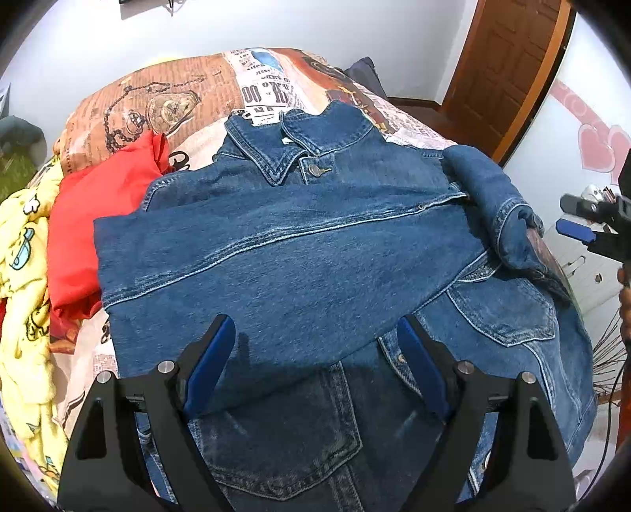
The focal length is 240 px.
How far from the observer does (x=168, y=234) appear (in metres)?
0.188

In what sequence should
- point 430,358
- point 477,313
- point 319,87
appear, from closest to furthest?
point 430,358, point 477,313, point 319,87

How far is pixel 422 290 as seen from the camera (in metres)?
0.171

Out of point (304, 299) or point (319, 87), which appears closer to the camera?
point (304, 299)

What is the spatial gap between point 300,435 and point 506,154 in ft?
4.473

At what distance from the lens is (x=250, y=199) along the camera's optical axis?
213mm

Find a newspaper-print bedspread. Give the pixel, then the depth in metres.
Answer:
(178, 106), 0.366 metres

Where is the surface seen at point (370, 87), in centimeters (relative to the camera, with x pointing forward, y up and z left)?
(116.7, 99.2, -32.7)

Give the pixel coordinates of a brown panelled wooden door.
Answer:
(509,67)

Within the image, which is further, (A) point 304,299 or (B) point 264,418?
(A) point 304,299

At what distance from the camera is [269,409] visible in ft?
0.403

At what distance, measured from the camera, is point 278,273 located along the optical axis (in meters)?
0.170

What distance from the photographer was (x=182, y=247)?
0.181m

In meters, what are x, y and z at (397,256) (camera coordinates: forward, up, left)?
(0.189, -0.002, -0.066)

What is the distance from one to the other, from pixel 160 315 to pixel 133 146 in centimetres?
25.9

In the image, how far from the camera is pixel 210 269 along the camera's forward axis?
0.170 m

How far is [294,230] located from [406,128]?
14.19 inches

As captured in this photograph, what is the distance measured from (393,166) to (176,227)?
0.245 metres

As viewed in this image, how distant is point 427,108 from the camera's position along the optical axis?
1.708 m
